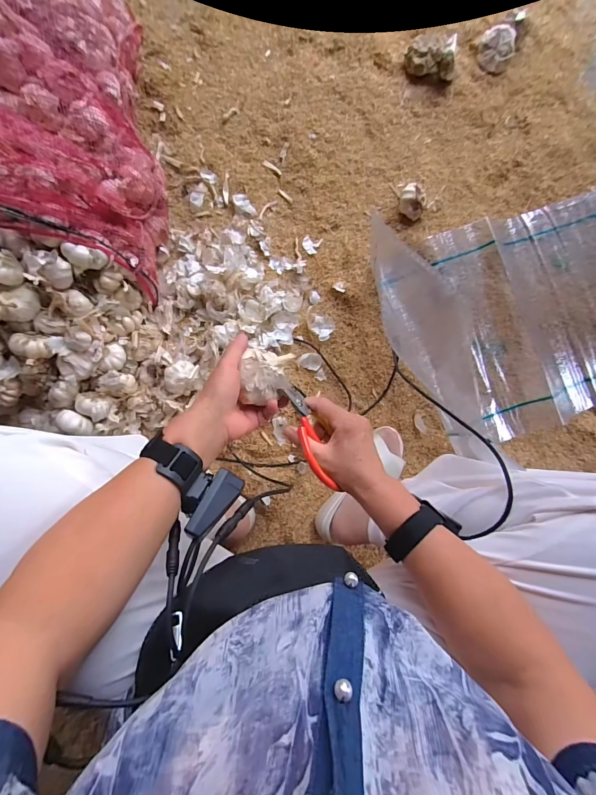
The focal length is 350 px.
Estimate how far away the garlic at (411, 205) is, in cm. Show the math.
Edges: (415, 182), (410, 222)
Real size: about 8.1 cm
Apparent size = sqrt((415 - 410)^2 + (222 - 182)^2) = 40 px
Depth = focal length * real size / apparent size = 350 * 8.1 / 40 = 70.9 cm
